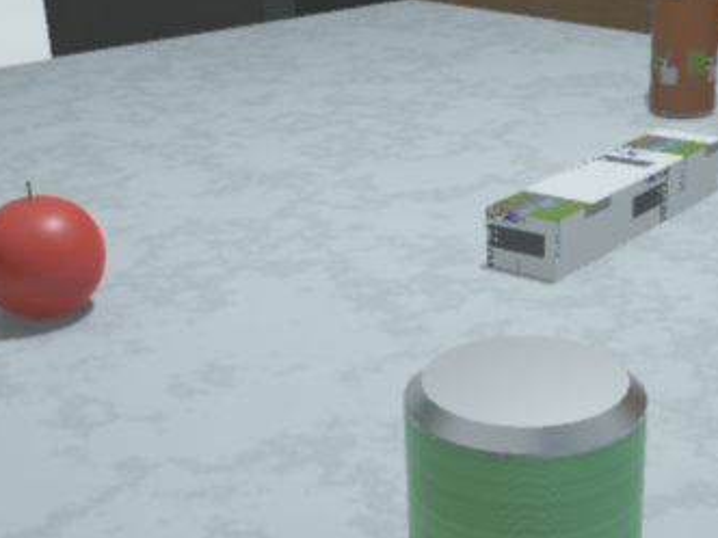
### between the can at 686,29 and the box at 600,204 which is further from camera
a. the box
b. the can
b. the can

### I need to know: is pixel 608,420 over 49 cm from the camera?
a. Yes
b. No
b. No

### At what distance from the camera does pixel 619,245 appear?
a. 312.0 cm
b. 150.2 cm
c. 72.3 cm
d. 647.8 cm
c. 72.3 cm

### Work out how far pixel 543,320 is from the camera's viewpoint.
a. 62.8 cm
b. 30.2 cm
a. 62.8 cm

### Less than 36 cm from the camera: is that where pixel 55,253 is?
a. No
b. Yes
a. No

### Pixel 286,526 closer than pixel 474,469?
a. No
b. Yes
a. No

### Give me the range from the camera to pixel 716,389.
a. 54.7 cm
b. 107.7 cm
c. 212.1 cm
a. 54.7 cm

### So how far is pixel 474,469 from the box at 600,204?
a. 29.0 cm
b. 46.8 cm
b. 46.8 cm

